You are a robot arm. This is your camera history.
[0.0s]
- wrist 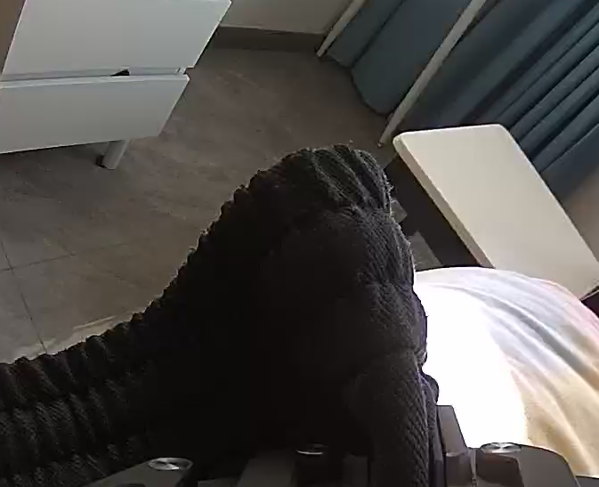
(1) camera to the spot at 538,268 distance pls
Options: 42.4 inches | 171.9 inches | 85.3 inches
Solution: 42.4 inches
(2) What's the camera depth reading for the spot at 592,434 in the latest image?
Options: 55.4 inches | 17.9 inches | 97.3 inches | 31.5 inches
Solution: 17.9 inches
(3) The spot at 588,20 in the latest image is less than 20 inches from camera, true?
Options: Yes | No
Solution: No
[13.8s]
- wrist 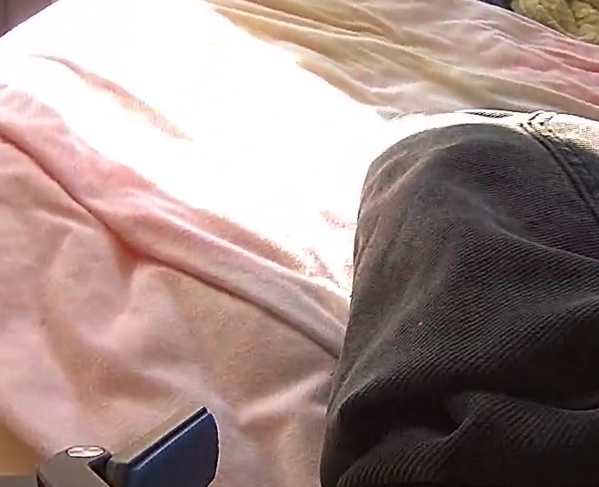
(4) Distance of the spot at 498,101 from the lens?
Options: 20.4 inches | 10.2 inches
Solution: 20.4 inches
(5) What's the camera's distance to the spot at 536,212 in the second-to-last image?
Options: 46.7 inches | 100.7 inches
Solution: 46.7 inches
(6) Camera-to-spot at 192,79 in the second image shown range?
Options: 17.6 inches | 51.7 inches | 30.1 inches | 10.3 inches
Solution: 17.6 inches
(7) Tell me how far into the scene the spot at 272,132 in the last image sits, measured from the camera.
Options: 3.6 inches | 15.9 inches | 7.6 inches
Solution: 15.9 inches
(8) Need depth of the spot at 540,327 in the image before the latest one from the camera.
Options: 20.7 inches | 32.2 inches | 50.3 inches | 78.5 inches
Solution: 20.7 inches
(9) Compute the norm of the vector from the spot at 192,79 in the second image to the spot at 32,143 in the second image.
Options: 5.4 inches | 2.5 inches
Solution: 5.4 inches
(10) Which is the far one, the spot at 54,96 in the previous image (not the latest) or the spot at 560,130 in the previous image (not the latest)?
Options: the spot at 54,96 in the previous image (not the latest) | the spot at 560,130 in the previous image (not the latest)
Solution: the spot at 560,130 in the previous image (not the latest)
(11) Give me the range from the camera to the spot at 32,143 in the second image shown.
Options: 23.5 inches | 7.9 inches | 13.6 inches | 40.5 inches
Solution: 13.6 inches
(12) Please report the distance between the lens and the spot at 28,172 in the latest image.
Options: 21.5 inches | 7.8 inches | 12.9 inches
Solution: 12.9 inches
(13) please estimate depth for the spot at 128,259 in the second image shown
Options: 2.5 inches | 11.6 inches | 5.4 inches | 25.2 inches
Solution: 11.6 inches
